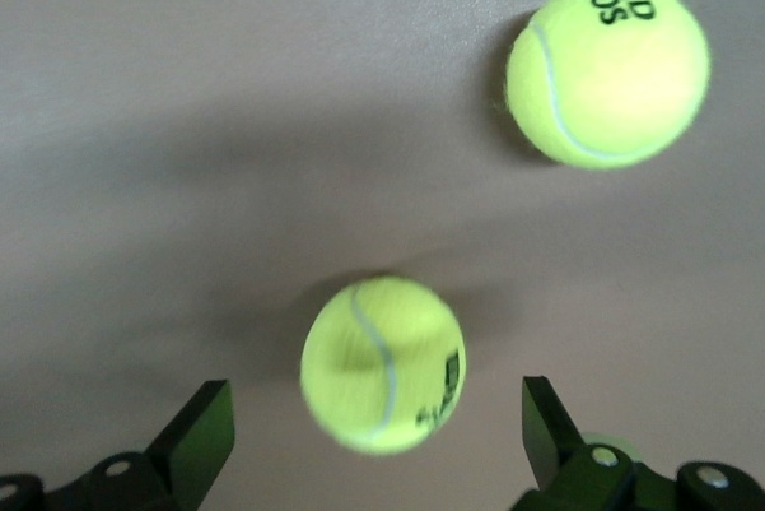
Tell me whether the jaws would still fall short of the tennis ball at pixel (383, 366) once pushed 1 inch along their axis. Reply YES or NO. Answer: NO
